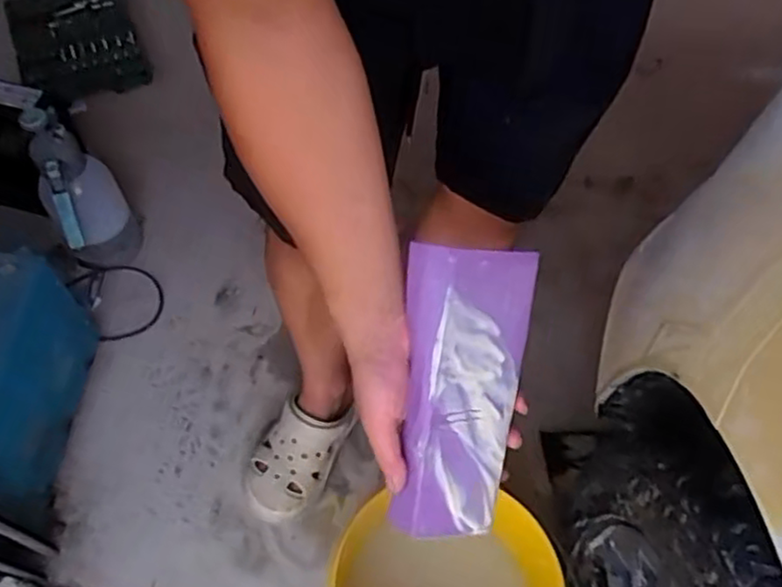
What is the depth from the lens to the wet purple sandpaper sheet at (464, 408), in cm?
52.3
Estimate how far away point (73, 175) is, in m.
1.09
